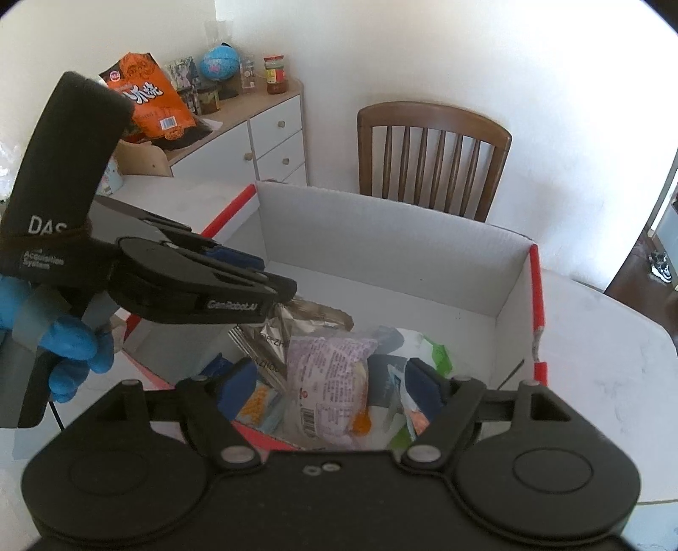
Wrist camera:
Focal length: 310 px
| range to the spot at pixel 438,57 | 0.675 m |
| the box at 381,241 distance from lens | 0.293 m |
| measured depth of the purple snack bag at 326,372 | 0.193 m |
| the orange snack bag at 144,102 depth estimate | 0.489 m |
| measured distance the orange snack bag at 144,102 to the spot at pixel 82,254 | 0.627 m |
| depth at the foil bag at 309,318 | 0.260 m |
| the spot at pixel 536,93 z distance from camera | 0.614 m |
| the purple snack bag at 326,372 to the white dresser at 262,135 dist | 0.818 m |
